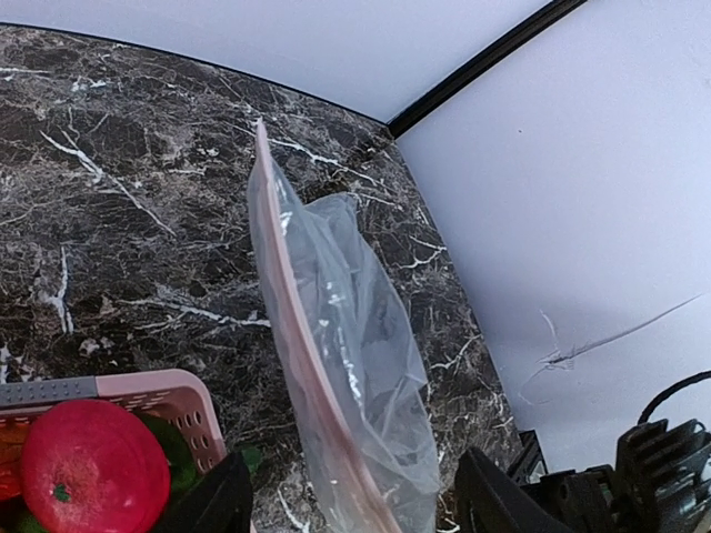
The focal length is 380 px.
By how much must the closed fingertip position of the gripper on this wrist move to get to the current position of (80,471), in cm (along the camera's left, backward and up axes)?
(11.0, -2.0, -2.8)

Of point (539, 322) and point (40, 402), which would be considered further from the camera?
point (539, 322)

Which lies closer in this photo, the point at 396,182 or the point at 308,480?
the point at 308,480

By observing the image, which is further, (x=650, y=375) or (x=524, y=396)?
(x=524, y=396)

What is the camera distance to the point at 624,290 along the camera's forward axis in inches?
21.52

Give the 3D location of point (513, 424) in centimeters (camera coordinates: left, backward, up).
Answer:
(-30.4, -60.7, -28.5)

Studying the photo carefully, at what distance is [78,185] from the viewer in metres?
0.272

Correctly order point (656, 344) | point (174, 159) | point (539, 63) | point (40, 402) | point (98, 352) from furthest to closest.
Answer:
point (539, 63), point (656, 344), point (174, 159), point (98, 352), point (40, 402)

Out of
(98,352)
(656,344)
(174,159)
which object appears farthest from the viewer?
(656,344)

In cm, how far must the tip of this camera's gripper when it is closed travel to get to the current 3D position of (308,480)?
25.7

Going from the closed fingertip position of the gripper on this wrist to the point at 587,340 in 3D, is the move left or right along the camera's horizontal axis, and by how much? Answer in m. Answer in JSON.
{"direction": "right", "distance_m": 0.438}

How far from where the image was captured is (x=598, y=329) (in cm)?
58.0

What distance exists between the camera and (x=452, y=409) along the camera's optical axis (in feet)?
1.644

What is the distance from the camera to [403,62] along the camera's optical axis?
644 millimetres

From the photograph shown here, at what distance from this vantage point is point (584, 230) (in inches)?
23.38

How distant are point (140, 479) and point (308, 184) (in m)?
0.422

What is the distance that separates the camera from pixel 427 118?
803 mm

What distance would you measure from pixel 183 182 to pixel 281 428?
0.256m

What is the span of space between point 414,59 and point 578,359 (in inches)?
25.28

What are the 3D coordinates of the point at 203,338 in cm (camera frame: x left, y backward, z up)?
(12.1, -30.4, -6.0)

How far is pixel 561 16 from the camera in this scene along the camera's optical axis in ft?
1.860

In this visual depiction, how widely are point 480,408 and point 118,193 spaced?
0.570 m

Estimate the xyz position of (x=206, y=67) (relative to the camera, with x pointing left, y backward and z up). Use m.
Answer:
(0.195, -0.456, 0.279)

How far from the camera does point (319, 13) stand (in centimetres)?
47.9

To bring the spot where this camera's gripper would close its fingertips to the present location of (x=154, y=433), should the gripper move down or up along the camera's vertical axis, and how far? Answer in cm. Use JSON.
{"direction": "down", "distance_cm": 4.7}

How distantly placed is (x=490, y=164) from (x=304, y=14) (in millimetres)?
456

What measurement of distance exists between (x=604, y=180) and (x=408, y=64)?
0.426 meters
